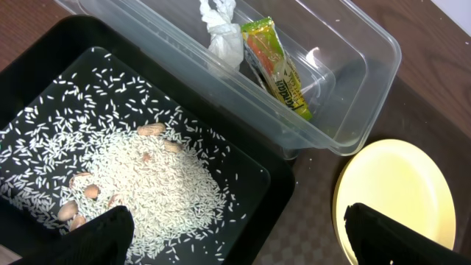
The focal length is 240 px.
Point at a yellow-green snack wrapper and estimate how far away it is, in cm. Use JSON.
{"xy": [272, 65], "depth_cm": 27.7}
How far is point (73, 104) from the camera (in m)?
0.23
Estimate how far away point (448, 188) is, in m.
0.32
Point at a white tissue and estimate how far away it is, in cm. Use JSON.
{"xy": [226, 46], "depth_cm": 25.1}
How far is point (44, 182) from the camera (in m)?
0.22
